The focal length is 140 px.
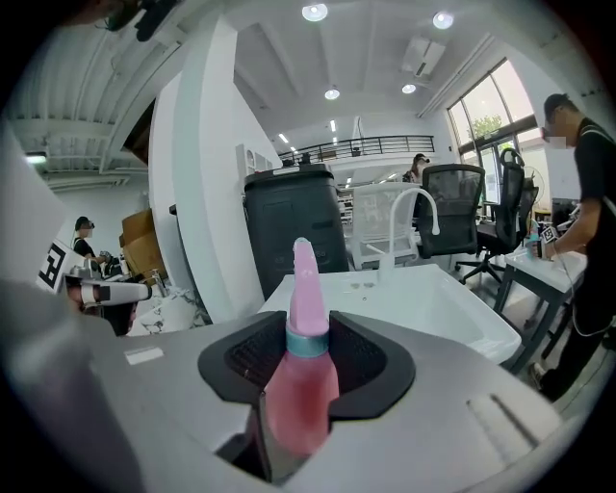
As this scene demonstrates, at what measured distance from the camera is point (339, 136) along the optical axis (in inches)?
206.17

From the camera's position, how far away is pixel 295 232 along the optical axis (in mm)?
765

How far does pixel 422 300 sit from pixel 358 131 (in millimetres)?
6866

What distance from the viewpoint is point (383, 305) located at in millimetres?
400

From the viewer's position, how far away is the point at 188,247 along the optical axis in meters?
0.535

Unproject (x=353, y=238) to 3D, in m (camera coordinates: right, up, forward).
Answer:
(0.294, 0.020, 0.921)

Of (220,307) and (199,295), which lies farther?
(199,295)

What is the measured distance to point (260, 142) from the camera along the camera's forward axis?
2470 mm

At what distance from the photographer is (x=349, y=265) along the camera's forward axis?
1000mm

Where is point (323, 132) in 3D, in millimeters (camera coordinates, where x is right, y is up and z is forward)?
(622, 4464, 5103)

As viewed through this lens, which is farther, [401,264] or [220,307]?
[401,264]

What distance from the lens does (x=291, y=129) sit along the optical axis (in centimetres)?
496.7

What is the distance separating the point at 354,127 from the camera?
16.182 feet

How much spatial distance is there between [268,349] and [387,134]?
688.8 cm

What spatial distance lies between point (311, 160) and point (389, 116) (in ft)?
12.123

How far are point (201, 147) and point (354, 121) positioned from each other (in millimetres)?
6588

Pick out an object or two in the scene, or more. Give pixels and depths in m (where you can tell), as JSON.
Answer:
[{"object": "fat white pillar", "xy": [196, 193], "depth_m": 0.459}, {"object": "round ceiling lights", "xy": [314, 13]}, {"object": "curved white faucet", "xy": [393, 224], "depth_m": 0.457}, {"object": "railed balcony", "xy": [356, 145], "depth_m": 5.192}, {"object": "tall black cabinet", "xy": [293, 227], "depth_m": 0.760}]

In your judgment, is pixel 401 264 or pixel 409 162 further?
pixel 409 162
